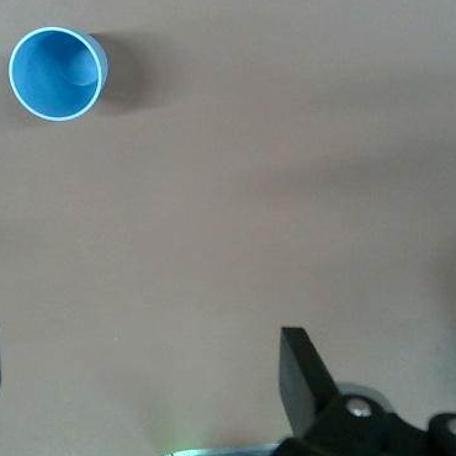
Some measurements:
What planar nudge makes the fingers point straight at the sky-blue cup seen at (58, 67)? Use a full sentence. Lining the jaws up with the sky-blue cup seen at (58, 67) requires a translation of 10.8 centimetres left and 12.2 centimetres up.
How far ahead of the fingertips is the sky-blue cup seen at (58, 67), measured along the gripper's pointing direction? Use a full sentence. In the pointing direction, the distance still to close between the jaws and the sky-blue cup seen at (58, 67) is 34.9 centimetres.
